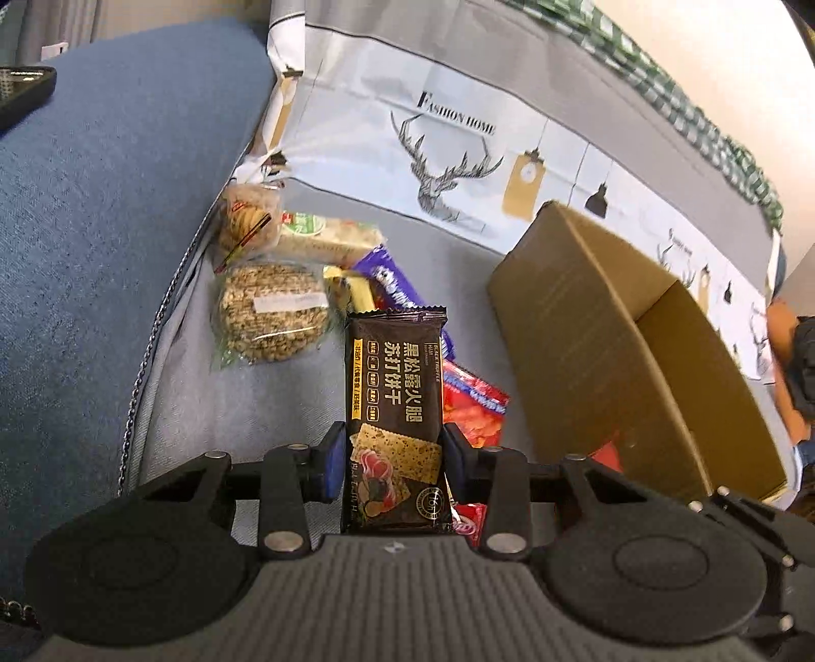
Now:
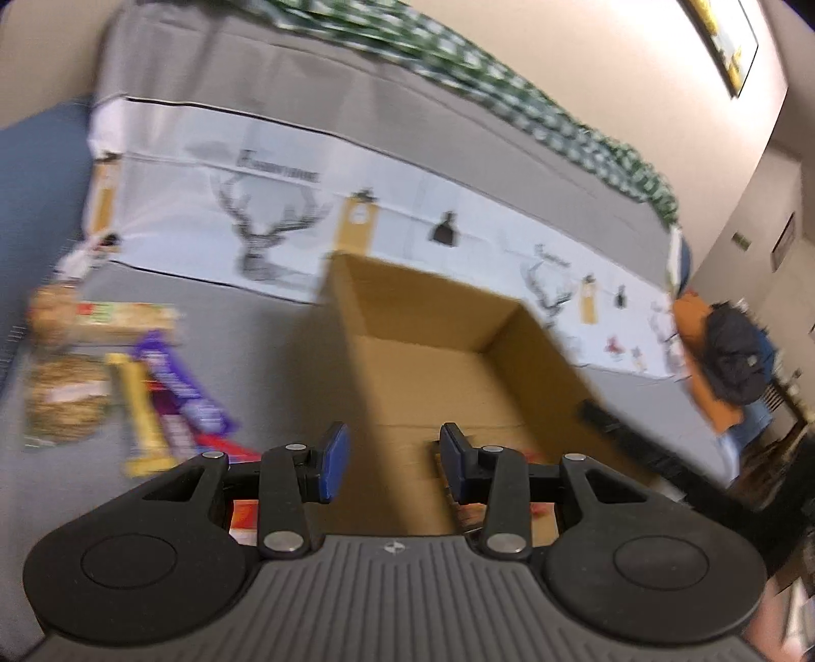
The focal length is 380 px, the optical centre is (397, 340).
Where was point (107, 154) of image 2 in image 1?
[291, 70]
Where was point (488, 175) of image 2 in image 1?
[636, 155]
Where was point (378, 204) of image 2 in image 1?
[545, 166]
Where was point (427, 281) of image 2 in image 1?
[615, 245]
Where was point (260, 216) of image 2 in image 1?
[437, 158]
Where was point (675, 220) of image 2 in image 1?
[778, 227]
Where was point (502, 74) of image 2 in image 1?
[650, 63]
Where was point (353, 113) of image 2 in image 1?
[528, 76]
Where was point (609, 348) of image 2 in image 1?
hidden
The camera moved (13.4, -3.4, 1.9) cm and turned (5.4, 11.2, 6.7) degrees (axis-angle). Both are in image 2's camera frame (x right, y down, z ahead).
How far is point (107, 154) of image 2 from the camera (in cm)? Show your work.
Match in image 1: (291, 70)
Lens distortion: too large to triangulate
Depth ≈ 32.9 cm
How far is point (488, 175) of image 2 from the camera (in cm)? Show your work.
Match in image 1: (636, 155)
Lens distortion: too large to triangulate
Depth ≈ 67.0 cm
